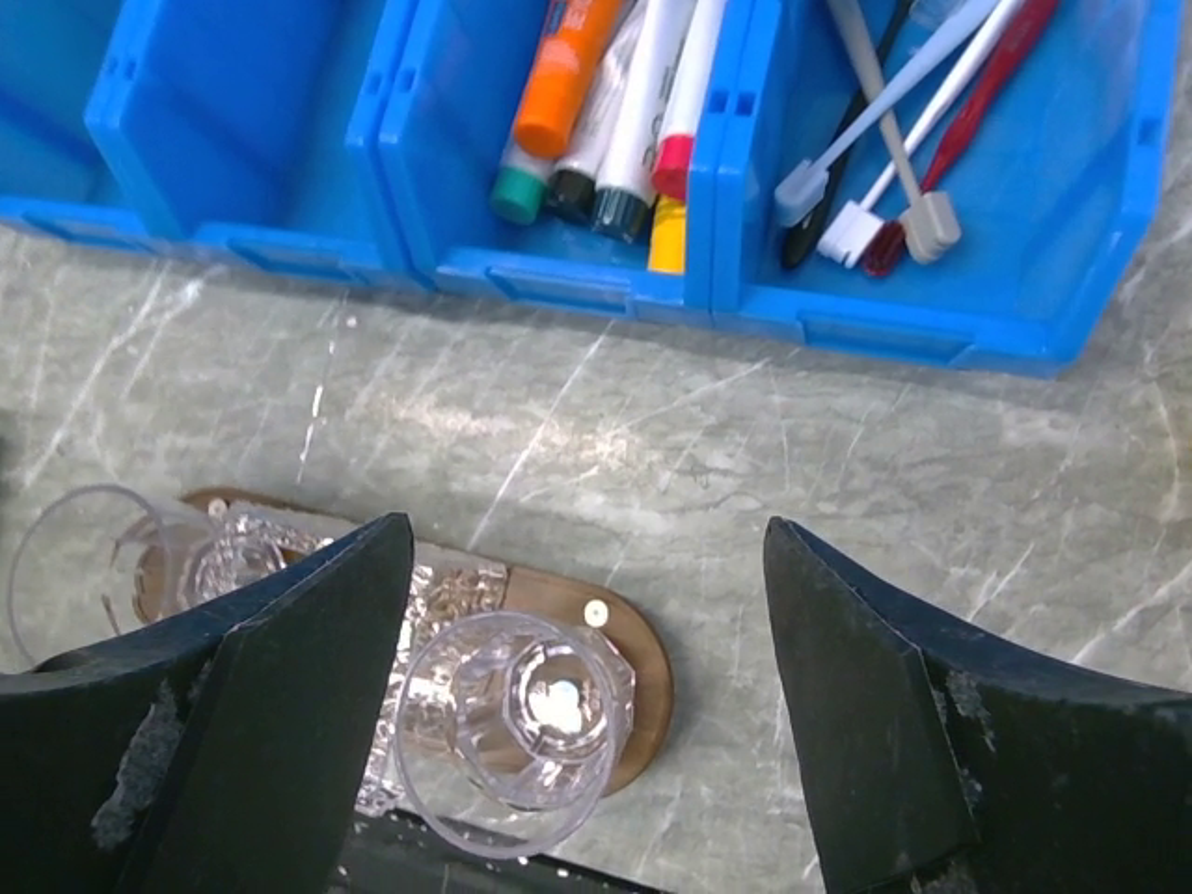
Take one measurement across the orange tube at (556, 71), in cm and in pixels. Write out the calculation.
Real span ≈ 3.1 cm
Edges: (532, 63), (589, 82)
Span in the image = √((589 - 532)² + (82 - 63)²) = 60 px
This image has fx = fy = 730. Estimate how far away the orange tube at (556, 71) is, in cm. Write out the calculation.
Distance from the camera = focal length × real span / span in the image = 730 × 3.1 / 60 = 37.7 cm
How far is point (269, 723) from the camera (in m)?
0.09
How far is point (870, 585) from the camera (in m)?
0.10
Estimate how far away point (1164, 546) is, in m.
0.33
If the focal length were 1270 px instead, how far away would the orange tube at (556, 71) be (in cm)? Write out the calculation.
Distance from the camera = focal length × real span / span in the image = 1270 × 3.1 / 60 = 65.6 cm
